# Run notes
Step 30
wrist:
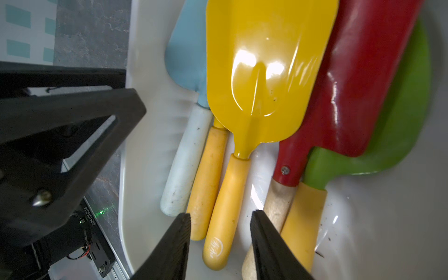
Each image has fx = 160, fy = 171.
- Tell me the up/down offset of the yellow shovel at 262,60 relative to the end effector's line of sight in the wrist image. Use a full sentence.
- Viewed through the wrist-mounted camera, the yellow shovel at 262,60 is displaced vertically from the gripper's boresight by 8.4 cm up.
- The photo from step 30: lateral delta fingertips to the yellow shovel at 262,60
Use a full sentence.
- The horizontal offset in the image from the tool tip to the yellow shovel at 262,60 is 2.3 cm right.
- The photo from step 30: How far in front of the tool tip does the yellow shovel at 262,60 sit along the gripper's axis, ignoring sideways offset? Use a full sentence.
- The yellow shovel at 262,60 lies ahead of the gripper tips, along the gripper axis, by 3.9 cm.
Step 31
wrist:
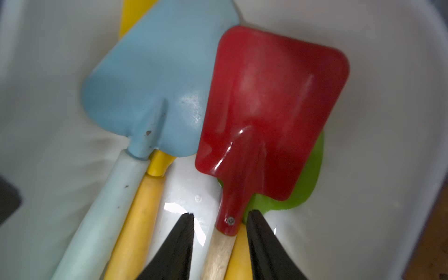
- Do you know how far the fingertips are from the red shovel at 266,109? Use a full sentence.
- The gap from the gripper tips to the red shovel at 266,109 is around 7.2 cm.
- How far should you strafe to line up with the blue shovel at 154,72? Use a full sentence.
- The sideways correction needed to align the end effector with the blue shovel at 154,72 is 4.0 cm left.
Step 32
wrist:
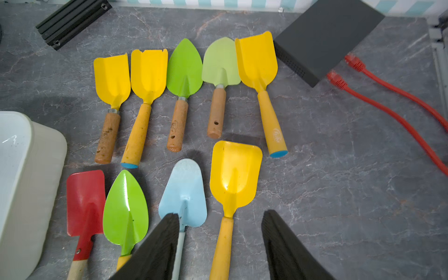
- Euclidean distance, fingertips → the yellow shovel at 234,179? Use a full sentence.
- Right now, the yellow shovel at 234,179 is 14.2 cm from the gripper tips.
